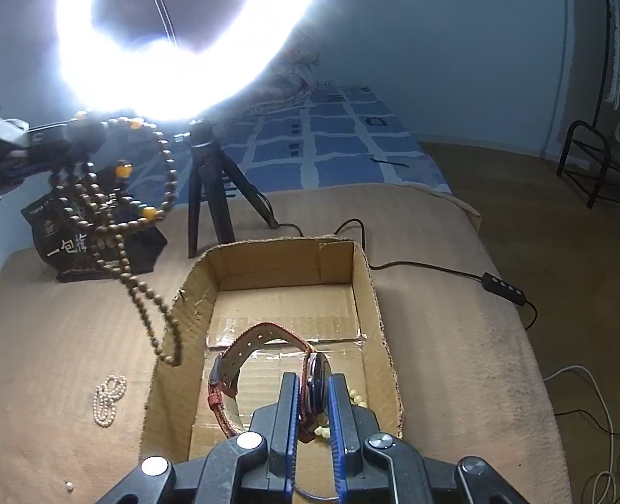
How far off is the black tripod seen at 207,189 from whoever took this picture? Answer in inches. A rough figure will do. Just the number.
12

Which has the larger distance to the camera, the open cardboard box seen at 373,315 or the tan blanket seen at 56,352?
tan blanket

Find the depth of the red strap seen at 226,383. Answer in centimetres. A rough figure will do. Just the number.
14

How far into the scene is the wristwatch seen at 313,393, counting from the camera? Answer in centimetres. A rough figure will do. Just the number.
11

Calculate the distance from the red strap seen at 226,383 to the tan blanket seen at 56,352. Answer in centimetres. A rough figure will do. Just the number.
35

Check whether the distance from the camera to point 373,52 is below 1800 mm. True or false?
True

